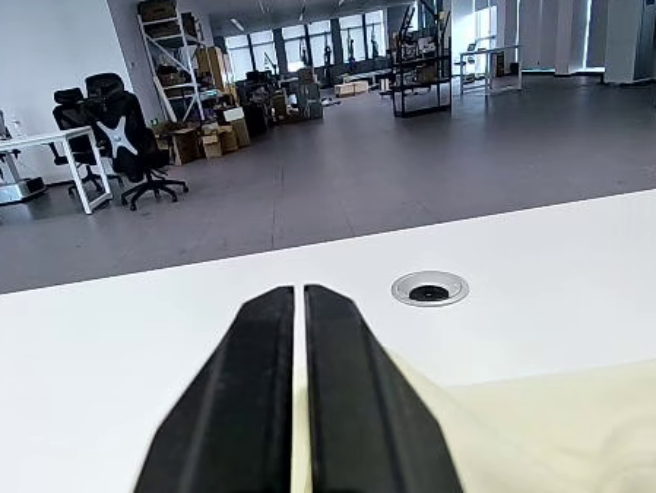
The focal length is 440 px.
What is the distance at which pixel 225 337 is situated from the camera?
0.074 metres

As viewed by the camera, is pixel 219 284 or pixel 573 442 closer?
pixel 573 442

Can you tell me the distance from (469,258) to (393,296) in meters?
0.100

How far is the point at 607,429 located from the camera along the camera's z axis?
0.714 feet

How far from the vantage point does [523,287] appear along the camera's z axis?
0.381 m

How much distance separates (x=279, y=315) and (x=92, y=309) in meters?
0.457

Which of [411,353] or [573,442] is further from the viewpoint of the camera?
[411,353]

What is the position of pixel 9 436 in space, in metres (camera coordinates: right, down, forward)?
(-0.222, 0.132, 0.298)

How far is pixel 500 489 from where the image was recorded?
0.161 metres

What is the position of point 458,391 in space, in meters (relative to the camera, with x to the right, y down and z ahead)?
(0.081, 0.090, 0.266)

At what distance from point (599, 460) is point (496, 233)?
0.312 metres

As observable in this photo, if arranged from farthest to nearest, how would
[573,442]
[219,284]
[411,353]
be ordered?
[219,284]
[411,353]
[573,442]

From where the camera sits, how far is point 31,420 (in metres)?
0.313

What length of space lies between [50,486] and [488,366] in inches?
11.14

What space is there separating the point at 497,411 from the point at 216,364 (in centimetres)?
22.3

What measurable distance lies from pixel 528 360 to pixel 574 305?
0.088 metres

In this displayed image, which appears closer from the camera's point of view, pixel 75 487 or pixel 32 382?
pixel 75 487

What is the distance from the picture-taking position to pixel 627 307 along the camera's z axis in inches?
13.10

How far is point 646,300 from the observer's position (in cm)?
33.7

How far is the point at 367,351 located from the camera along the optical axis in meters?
0.069

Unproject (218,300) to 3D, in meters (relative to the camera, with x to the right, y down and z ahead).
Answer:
(-0.110, 0.055, 0.442)

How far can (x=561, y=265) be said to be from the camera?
1.331 ft

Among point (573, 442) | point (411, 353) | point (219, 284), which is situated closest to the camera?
point (573, 442)
